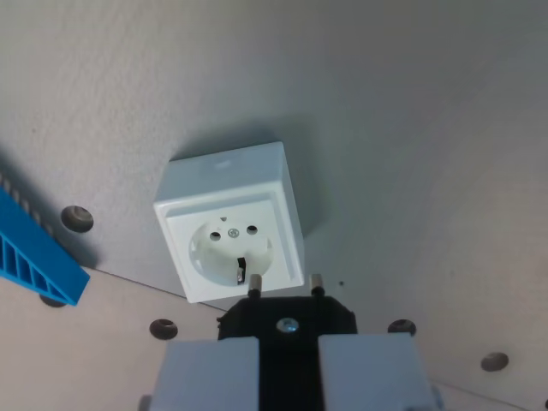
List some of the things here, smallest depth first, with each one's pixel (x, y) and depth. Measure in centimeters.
1. white power socket: [226, 218], 24.5 cm
2. blue plastic part: [30, 258], 27.4 cm

